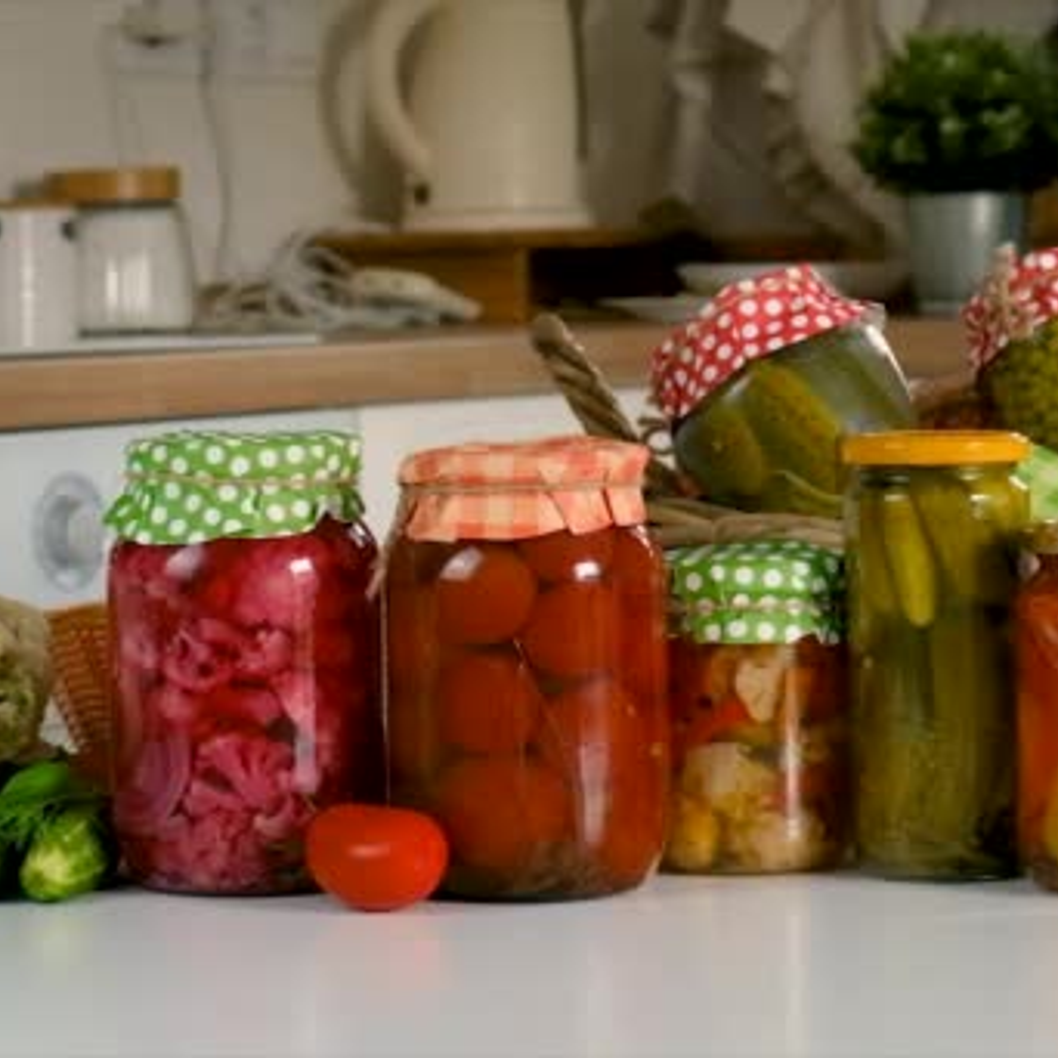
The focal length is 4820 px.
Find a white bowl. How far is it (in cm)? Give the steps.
Position in the image: (830, 270)
Opposite edges: (679, 273), (904, 276)
Span in pixels = sqrt((904 - 679)**2 + (276 - 273)**2) = 225 px
True span ~ 20.2 cm
Distance from the camera = focal length * true span / span in pixels = 4820 * 20.2 / 225 = 432.7 cm
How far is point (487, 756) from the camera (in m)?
1.82
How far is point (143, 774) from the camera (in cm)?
185.1
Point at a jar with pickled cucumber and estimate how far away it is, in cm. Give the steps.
Position in the image: (932, 651)
Opposite edges: (932, 431), (932, 877)
Span in pixels = 877 - 431 = 446 px
True span ~ 17.2 cm
Distance from the camera = focal length * true span / span in pixels = 4820 * 17.2 / 446 = 185.9 cm
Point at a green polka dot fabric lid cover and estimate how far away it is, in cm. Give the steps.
Position in the image: (233, 487)
Opposite edges: (119, 496), (357, 474)
Span in pixels = sqrt((357 - 119)**2 + (496 - 474)**2) = 239 px
True span ~ 9.1 cm
Distance from the camera = focal length * true span / span in pixels = 4820 * 9.1 / 239 = 183.5 cm
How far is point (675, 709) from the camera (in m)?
1.89
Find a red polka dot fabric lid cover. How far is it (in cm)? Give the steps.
Position in the image: (747, 332)
Opposite edges: (654, 382), (833, 289)
Span in pixels = sqrt((833 - 654)**2 + (382 - 289)**2) = 202 px
True span ~ 8.9 cm
Distance from the camera = focal length * true span / span in pixels = 4820 * 8.9 / 202 = 212.4 cm
